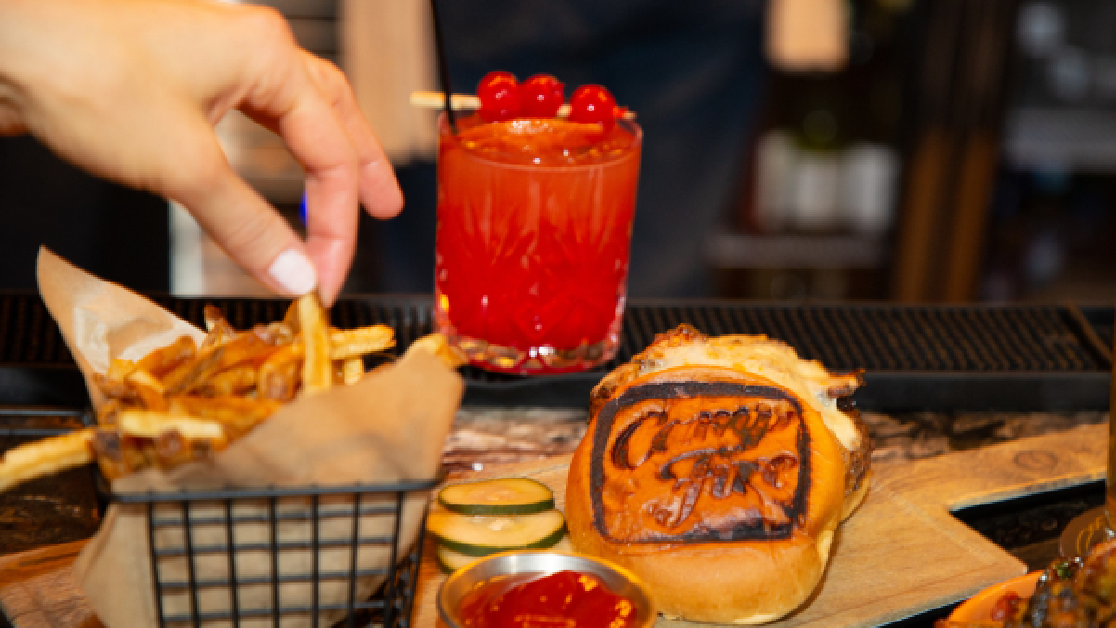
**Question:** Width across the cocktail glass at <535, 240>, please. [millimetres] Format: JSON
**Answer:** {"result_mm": 82}

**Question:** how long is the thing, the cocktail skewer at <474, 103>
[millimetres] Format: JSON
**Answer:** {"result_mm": 95}

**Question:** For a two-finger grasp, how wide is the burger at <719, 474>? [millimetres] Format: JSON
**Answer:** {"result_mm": 104}

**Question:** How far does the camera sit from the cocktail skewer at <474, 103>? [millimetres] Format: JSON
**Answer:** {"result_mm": 765}

